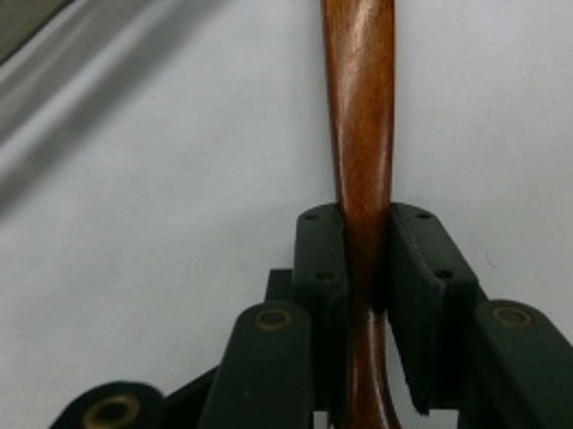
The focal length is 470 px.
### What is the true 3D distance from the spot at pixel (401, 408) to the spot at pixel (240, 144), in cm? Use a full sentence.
The distance separating the spot at pixel (401, 408) and the spot at pixel (240, 144) is roughly 6.8 cm.

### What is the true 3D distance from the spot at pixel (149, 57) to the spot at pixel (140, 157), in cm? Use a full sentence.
The distance separating the spot at pixel (149, 57) and the spot at pixel (140, 157) is roughly 2.3 cm.

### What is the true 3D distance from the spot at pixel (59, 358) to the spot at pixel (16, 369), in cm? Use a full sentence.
The distance separating the spot at pixel (59, 358) and the spot at pixel (16, 369) is roughly 1.0 cm.

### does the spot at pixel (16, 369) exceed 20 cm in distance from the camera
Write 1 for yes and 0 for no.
0

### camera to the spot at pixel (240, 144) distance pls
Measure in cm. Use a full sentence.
Looking through the camera, the spot at pixel (240, 144) is about 11.1 cm away.

